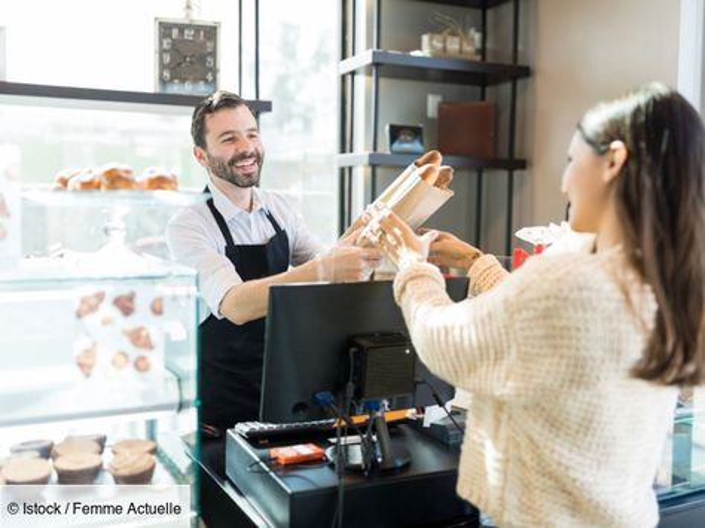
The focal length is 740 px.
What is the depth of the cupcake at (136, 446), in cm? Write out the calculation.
Opposite edges: (112, 446), (156, 445)
Real size ~ 6.7 cm
Size in the image = sqrt((156 - 112)**2 + (446 - 445)**2) = 44 px
Depth = focal length * real size / size in the image = 740 * 6.7 / 44 = 112.7 cm
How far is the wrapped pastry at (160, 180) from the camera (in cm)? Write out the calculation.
Opposite edges: (138, 179), (178, 180)
Real size ~ 10.2 cm
Size in the image = sqrt((178 - 138)**2 + (180 - 179)**2) = 40 px
Depth = focal length * real size / size in the image = 740 * 10.2 / 40 = 188.7 cm
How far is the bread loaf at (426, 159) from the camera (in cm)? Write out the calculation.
Opposite edges: (413, 161), (442, 159)
Real size ~ 5.7 cm
Size in the image = sqrt((442 - 413)**2 + (161 - 159)**2) = 29 px
Depth = focal length * real size / size in the image = 740 * 5.7 / 29 = 145.4 cm
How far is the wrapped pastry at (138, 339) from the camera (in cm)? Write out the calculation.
Opposite edges: (123, 333), (150, 333)
Real size ~ 4.2 cm
Size in the image = 150 - 123 = 27 px
Depth = focal length * real size / size in the image = 740 * 4.2 / 27 = 115.1 cm
